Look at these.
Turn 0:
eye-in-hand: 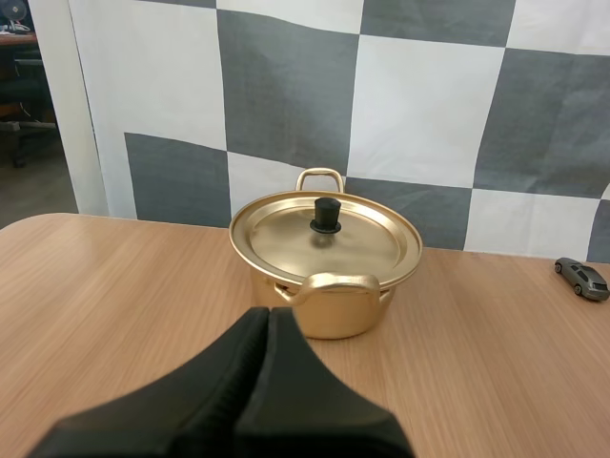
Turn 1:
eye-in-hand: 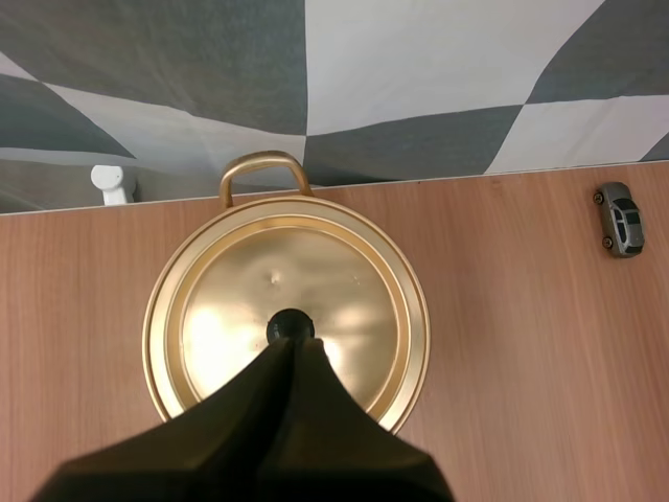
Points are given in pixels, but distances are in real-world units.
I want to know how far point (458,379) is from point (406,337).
0.100 m or so.
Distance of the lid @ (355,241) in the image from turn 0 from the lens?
It's about 0.323 m away.
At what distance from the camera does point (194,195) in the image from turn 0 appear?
Roughly 0.518 m.
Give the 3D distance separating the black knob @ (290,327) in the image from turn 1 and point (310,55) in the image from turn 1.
It comes to 0.146 m.
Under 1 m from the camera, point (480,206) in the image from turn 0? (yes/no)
yes
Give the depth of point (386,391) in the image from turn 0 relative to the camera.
Roughly 0.273 m from the viewpoint.
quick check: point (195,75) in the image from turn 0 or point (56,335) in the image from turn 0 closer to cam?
Point (56,335) in the image from turn 0.
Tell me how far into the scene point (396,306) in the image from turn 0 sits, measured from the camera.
Somewhere near 0.361 m.
